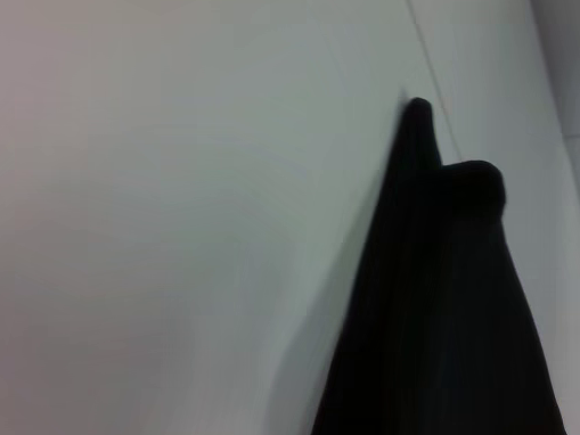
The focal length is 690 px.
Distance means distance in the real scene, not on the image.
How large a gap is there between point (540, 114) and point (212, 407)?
74.0cm

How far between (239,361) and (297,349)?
3.3 centimetres

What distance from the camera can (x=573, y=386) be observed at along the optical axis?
0.737 m

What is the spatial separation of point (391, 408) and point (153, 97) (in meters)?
0.148

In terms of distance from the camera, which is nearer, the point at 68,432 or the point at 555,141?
the point at 68,432

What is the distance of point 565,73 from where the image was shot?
3.192 ft

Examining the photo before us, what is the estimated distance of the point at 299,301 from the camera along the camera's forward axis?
0.715 ft

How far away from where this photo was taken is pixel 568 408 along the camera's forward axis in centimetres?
68.2

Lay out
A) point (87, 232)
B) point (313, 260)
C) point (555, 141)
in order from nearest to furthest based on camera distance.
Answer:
point (87, 232) → point (313, 260) → point (555, 141)

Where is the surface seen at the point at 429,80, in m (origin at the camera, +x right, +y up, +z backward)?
(0.080, 0.079, -0.400)

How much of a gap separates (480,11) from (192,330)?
49.0 centimetres

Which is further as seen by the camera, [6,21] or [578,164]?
[578,164]

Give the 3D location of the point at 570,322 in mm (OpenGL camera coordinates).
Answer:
(319, -120, -791)

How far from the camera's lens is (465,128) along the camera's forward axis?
18.25 inches

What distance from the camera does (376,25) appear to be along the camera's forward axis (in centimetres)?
33.1

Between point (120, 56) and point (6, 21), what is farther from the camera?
point (120, 56)

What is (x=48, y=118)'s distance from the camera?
0.136 metres

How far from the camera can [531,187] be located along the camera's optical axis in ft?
2.234

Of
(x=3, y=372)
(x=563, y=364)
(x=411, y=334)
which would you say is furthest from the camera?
(x=563, y=364)

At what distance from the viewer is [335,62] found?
0.277 m

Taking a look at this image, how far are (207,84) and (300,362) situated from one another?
0.288 ft

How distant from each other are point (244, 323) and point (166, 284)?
0.112 ft

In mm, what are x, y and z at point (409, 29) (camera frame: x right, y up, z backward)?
(65, 103, -381)
